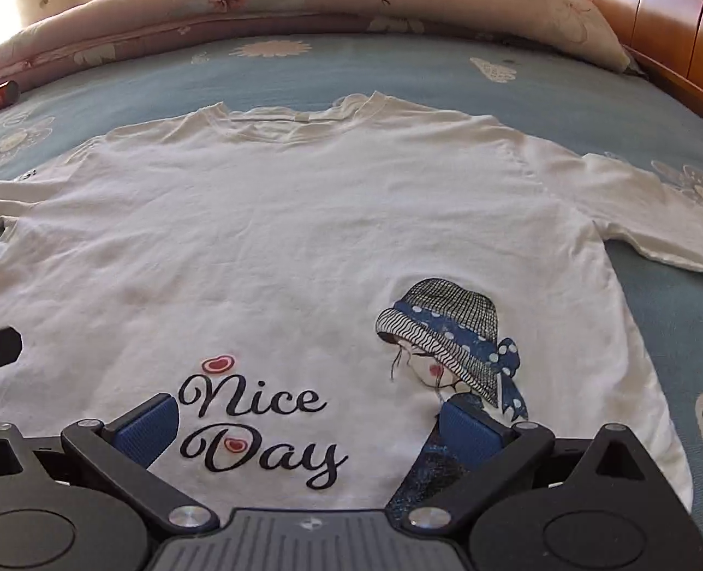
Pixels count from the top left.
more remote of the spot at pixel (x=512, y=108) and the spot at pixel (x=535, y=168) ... spot at pixel (x=512, y=108)
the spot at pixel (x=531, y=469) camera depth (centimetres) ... 7.4
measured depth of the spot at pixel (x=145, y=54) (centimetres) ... 77.0
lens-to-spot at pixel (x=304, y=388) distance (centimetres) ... 17.1
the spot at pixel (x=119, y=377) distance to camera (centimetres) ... 17.1
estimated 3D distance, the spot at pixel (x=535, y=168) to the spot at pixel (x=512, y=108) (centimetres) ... 16.5
